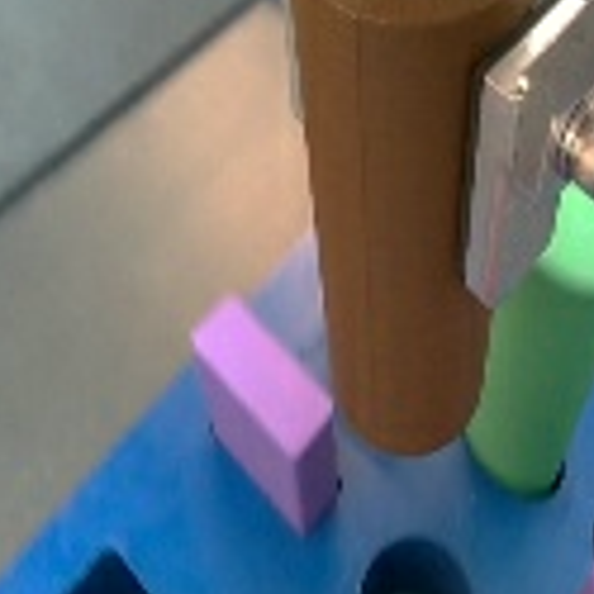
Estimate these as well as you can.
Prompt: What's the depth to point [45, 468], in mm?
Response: Approximately 360 millimetres.

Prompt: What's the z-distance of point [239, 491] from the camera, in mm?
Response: Approximately 294 millimetres.

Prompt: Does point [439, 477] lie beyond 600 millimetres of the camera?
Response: No.

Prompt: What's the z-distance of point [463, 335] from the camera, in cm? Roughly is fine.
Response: Approximately 15 centimetres.

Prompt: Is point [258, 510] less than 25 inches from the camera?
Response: Yes.

